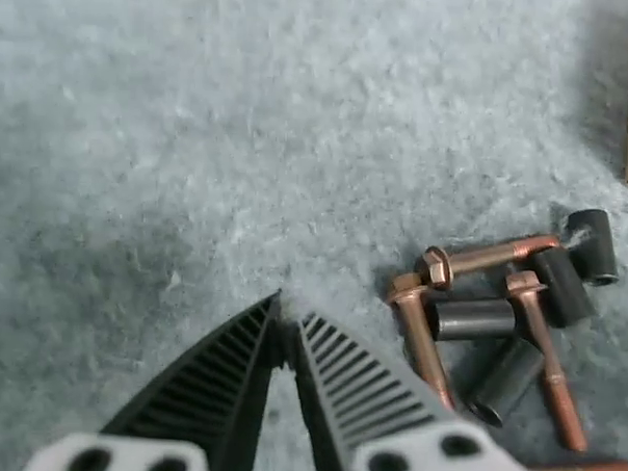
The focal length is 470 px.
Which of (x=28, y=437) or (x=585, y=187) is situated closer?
(x=28, y=437)

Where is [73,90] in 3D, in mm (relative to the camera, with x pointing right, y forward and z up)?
(-120, 233, 72)

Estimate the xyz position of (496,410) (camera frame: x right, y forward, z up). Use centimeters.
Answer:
(7.1, 18.5, -6.8)

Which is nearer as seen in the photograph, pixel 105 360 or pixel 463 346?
pixel 105 360

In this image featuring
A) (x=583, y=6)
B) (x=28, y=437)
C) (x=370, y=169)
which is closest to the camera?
(x=28, y=437)

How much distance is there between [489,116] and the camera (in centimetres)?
26.1

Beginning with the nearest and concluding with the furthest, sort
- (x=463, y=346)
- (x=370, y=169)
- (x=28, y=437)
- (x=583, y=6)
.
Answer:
1. (x=28, y=437)
2. (x=463, y=346)
3. (x=370, y=169)
4. (x=583, y=6)

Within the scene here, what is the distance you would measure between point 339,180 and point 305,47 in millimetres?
87

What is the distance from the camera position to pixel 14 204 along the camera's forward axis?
20.6 centimetres

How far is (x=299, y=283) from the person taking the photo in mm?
209

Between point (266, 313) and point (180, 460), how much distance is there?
53 millimetres

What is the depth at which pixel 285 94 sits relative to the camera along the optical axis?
0.819ft

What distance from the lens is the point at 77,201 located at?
0.211 meters

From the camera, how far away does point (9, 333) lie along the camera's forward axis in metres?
0.186

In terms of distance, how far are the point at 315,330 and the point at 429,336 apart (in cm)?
9.7

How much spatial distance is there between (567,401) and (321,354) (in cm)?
14.4

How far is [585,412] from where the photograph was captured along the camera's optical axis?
202mm

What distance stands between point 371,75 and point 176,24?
112 mm

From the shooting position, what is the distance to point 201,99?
241 millimetres

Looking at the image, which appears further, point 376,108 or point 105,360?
point 376,108

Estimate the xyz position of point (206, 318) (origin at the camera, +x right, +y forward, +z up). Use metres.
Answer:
(-0.045, 0.197, -0.035)

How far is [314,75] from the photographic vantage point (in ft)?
0.845

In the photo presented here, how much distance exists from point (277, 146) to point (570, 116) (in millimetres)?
170
